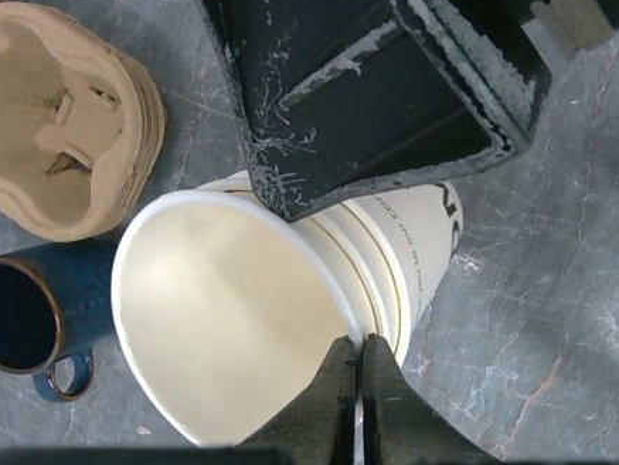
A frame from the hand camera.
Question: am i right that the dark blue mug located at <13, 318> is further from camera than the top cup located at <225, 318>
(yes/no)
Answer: yes

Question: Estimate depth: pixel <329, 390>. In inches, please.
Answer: 4.0in

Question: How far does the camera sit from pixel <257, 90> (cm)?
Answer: 10.7cm

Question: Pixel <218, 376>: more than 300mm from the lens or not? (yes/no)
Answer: no

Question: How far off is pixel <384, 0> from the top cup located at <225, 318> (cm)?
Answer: 14.0cm

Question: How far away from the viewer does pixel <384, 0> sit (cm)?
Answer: 8.4cm

